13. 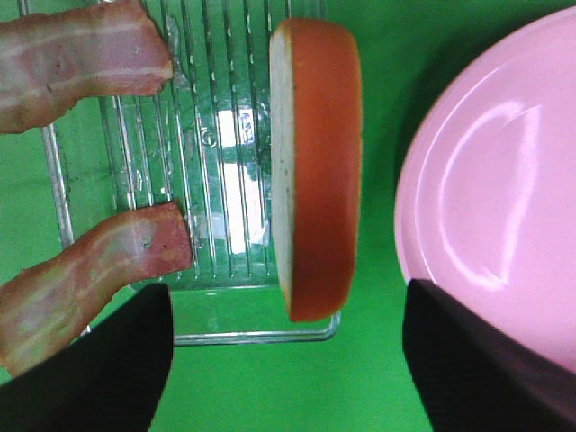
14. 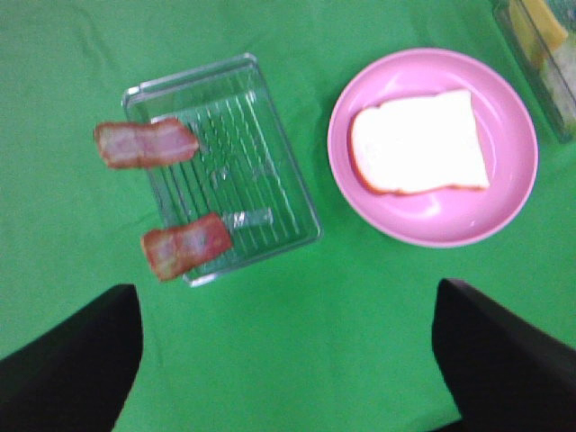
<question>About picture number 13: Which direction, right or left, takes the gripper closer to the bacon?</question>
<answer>Left.</answer>
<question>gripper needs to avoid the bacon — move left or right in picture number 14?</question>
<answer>Right.</answer>
